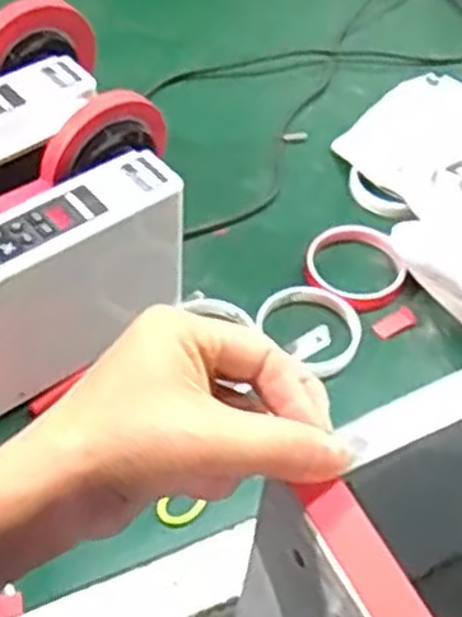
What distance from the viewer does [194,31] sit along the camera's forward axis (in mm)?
989

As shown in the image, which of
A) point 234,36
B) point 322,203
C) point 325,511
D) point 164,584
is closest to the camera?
point 325,511

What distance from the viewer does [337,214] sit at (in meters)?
0.815

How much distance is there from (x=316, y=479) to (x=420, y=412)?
5.4 centimetres

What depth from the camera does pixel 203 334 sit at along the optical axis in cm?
28.2

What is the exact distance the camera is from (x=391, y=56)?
96.8cm

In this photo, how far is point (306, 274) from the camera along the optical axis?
75.3 centimetres

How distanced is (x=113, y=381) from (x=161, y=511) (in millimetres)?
358

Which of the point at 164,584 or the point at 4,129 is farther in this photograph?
the point at 4,129

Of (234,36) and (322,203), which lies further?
(234,36)

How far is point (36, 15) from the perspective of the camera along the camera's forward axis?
71.3cm

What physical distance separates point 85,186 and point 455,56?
53.8 cm

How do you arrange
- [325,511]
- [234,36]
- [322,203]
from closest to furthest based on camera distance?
[325,511], [322,203], [234,36]

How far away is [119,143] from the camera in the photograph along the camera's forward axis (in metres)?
0.648

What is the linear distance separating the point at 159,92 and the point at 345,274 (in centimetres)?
28.7

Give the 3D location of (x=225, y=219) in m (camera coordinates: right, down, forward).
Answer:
(-0.006, -0.082, 0.793)

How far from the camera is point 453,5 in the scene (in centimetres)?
102.9

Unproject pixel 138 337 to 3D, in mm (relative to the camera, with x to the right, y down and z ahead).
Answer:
(-31, 10, 282)

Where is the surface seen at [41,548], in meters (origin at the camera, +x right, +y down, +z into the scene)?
(-0.061, 0.077, 0.267)

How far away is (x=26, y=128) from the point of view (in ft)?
2.157

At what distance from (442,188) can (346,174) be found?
0.095 meters

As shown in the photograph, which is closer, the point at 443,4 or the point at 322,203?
the point at 322,203

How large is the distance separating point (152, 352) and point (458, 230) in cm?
55.1
